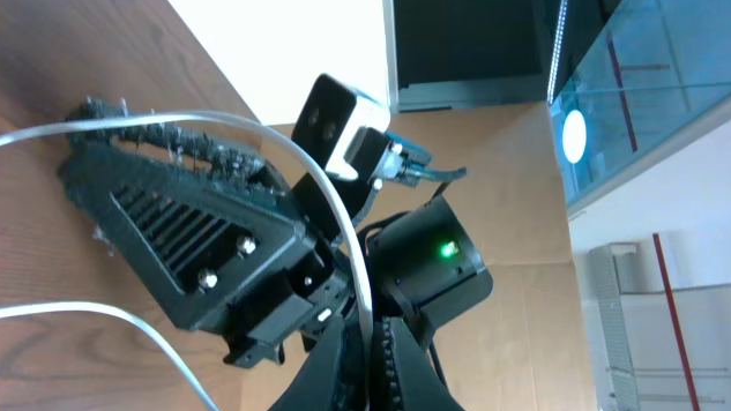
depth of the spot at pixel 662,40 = 247.4 cm.
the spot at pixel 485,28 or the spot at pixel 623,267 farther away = The spot at pixel 623,267.
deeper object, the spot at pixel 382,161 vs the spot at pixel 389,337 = The spot at pixel 382,161.
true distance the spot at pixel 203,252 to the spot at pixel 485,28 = 86.3 cm.
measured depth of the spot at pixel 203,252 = 15.0 cm.
